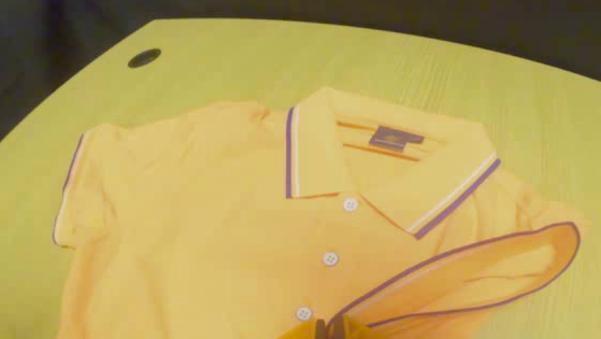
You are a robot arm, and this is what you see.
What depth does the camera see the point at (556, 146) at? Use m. Approx. 0.242 m.
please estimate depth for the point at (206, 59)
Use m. Approx. 0.406 m.
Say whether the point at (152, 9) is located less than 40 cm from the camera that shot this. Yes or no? No.
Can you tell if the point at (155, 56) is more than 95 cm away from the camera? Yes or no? No.
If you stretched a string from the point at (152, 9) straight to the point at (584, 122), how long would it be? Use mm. Approx. 716 mm.
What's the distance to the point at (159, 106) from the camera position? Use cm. Approx. 34.1 cm.
